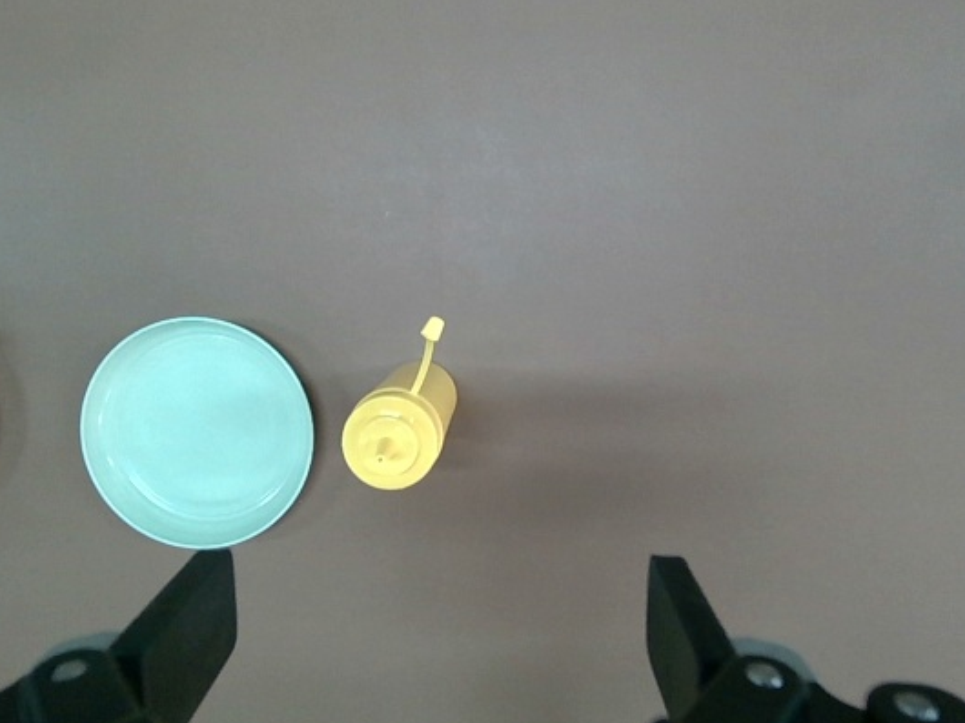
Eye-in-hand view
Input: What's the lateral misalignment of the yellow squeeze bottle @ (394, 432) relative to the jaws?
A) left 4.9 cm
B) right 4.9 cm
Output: A) left 4.9 cm
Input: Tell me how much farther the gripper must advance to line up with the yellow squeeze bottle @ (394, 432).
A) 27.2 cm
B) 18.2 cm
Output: A) 27.2 cm
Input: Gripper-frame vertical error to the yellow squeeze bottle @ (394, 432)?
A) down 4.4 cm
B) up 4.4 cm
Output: A) down 4.4 cm
